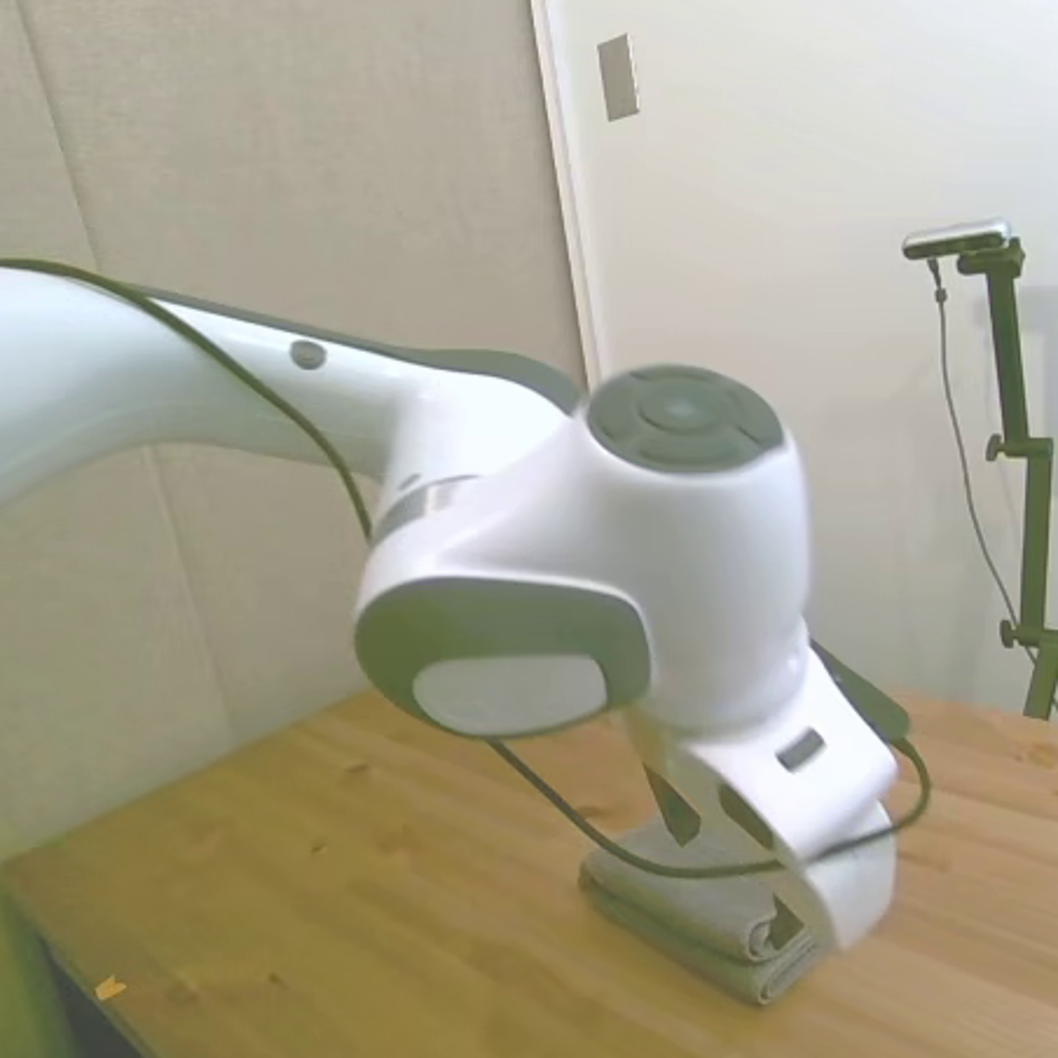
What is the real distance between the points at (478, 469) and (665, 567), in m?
0.09
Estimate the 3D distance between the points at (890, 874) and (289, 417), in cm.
32.5
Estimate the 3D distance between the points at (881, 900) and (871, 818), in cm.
5.2
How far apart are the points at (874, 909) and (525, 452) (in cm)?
24.8
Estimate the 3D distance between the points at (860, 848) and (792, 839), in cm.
3.9
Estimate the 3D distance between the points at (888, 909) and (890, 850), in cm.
3.7
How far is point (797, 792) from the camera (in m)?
0.38
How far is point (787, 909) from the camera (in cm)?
47.0
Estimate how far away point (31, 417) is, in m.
0.30
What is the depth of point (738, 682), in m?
0.35
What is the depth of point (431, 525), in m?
0.34
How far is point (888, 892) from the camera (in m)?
0.40
